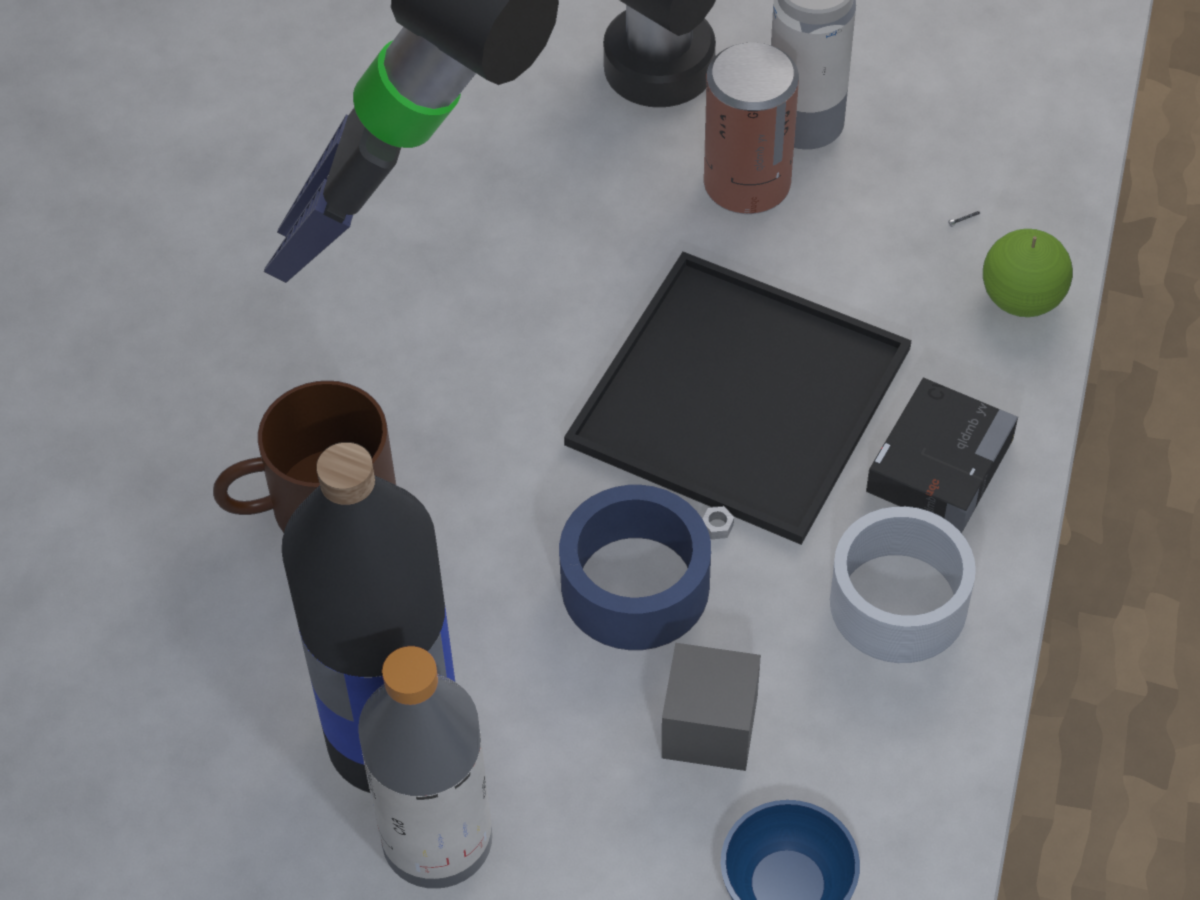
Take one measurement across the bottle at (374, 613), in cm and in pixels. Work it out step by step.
Real span ≈ 8.6 cm
Edge pixels: (299, 631), (443, 597)
Span in the image = sqrt((443 - 299)^2 + (631 - 597)^2) = 148 px
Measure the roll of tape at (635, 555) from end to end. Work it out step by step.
Real span ≈ 11.0 cm
Edge pixels: (635, 485), (635, 649)
Span in the image = 649 - 485 = 164 px
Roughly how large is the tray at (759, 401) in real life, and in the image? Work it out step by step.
Real span ≈ 18.4 cm
Edge pixels: (623, 344), (857, 443)
Span in the image = sqrt((857 - 623)^2 + (443 - 344)^2) = 254 px
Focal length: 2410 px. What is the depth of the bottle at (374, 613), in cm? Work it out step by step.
Distance = focal length * real span / span in the image = 2410 * 8.6 / 148 = 140.0 cm
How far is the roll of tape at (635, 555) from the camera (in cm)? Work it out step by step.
Distance = focal length * real span / span in the image = 2410 * 11.0 / 164 = 161.6 cm
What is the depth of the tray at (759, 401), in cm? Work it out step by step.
Distance = focal length * real span / span in the image = 2410 * 18.4 / 254 = 174.6 cm
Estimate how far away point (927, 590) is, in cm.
162.0
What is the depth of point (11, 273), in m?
1.787
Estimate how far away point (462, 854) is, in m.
1.475
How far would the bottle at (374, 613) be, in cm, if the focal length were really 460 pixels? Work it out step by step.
Distance = focal length * real span / span in the image = 460 * 8.6 / 148 = 26.7 cm
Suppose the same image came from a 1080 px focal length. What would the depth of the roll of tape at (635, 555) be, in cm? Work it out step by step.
Distance = focal length * real span / span in the image = 1080 * 11.0 / 164 = 72.4 cm
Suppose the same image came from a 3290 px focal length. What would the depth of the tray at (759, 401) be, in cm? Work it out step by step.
Distance = focal length * real span / span in the image = 3290 * 18.4 / 254 = 238.3 cm
